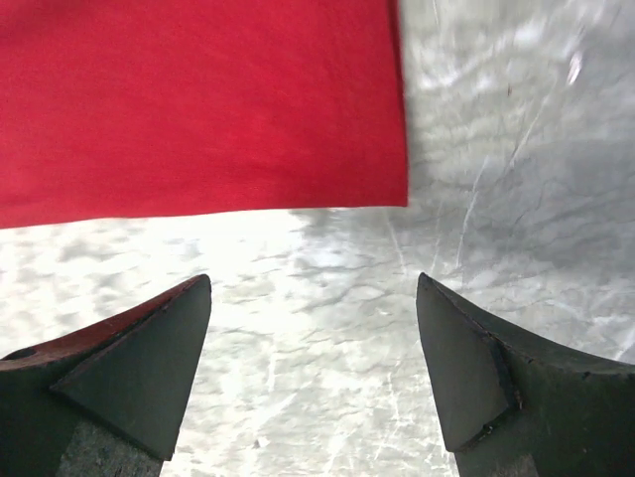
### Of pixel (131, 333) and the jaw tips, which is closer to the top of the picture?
The jaw tips.

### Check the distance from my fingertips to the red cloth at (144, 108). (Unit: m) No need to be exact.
0.11 m.

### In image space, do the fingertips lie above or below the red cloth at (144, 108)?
Below.

